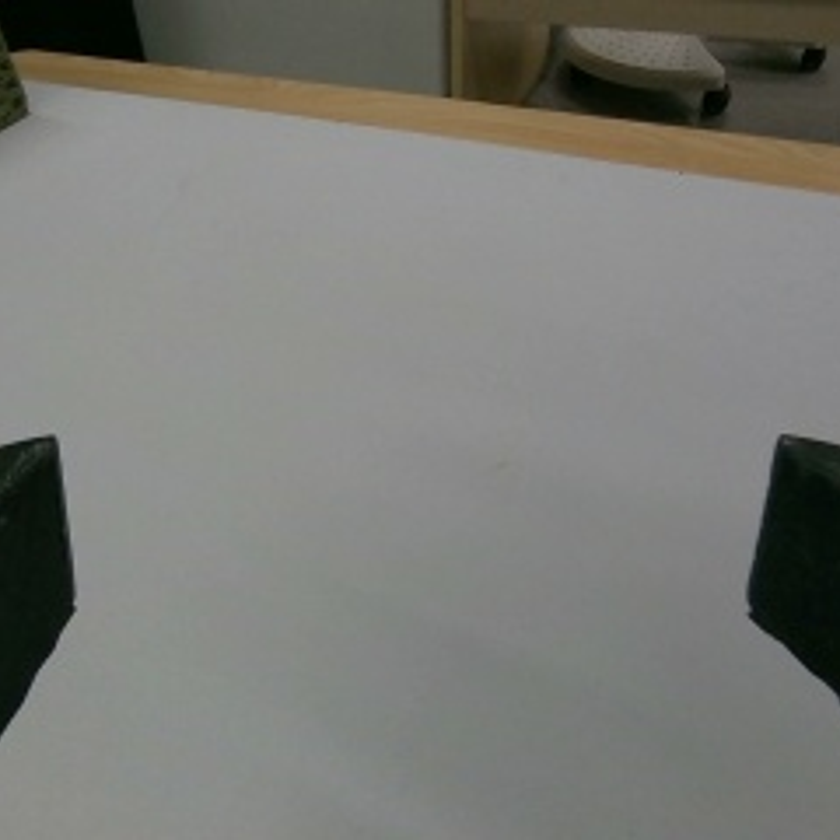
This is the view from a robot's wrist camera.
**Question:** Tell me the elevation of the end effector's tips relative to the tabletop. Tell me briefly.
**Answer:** The tips are 4.4in up.

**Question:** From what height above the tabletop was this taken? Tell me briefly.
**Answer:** It's 7.7in up.

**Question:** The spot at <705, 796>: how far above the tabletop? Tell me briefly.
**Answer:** Its height is 0.0in.

